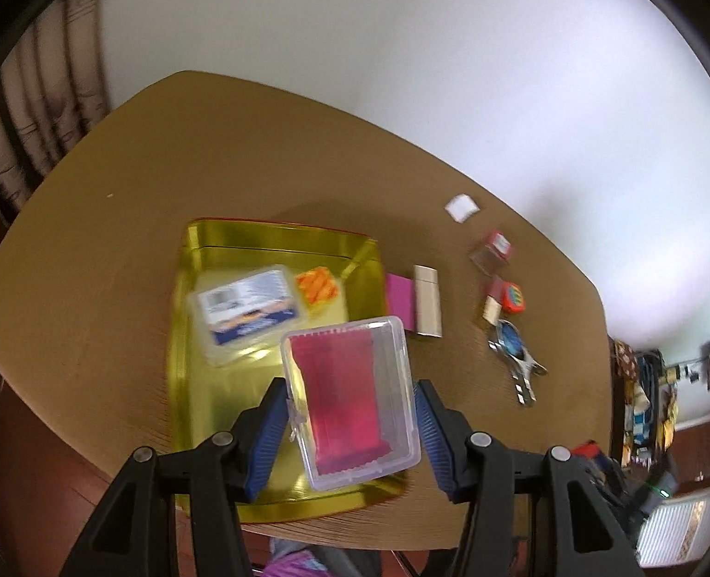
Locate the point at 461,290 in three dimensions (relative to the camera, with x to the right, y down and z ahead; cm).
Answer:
(14.5, 0.2, 36.7)

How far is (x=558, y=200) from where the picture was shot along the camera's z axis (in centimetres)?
46.8

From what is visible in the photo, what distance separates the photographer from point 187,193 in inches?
11.19

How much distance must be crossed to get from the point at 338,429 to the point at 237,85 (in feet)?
1.888

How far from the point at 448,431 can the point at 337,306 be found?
0.219 meters

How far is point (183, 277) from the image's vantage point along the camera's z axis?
0.714ft

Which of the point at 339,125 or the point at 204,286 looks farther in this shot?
the point at 339,125

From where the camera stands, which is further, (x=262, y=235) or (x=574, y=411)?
(x=574, y=411)

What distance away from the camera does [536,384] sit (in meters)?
0.359

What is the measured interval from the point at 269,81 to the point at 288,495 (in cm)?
64.1

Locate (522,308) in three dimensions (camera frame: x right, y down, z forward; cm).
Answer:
(26.0, 2.9, 38.6)

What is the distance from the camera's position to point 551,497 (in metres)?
0.047

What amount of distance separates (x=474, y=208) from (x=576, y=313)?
0.352 metres

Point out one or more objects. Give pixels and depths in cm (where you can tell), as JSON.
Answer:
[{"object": "orange block", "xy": [317, 287], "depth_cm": 26.9}, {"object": "gold tray", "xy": [185, 358], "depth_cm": 22.1}, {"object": "clear plastic case", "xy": [351, 404]}, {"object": "labelled clear box", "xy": [250, 307]}]

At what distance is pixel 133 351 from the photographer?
0.663 ft

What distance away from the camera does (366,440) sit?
112mm

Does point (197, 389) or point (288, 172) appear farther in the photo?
point (288, 172)

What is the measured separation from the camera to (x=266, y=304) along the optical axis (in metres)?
0.233
